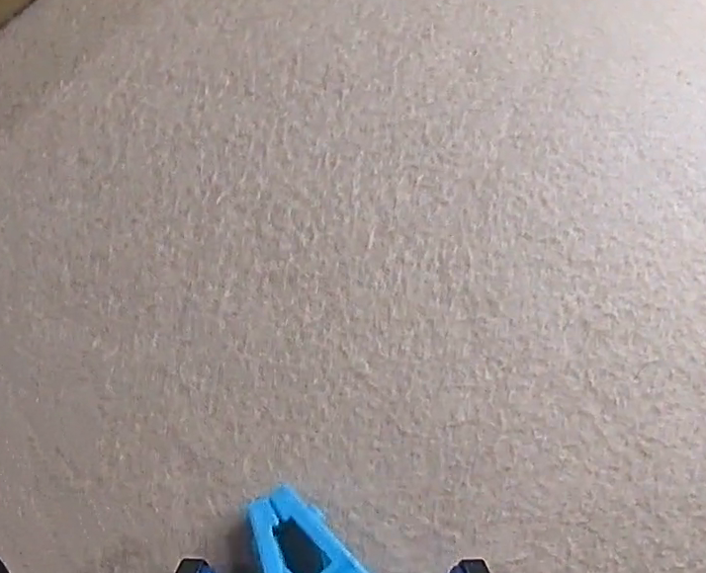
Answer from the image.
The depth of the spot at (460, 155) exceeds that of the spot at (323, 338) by 2.3 centimeters.
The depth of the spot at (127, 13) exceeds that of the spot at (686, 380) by 3.5 centimeters.
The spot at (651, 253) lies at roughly 15.6 centimeters from the camera.
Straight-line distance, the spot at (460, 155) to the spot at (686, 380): 8.4 centimeters.
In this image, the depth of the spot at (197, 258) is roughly 14.4 centimeters.
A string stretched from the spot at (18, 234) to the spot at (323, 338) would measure 8.6 centimeters.
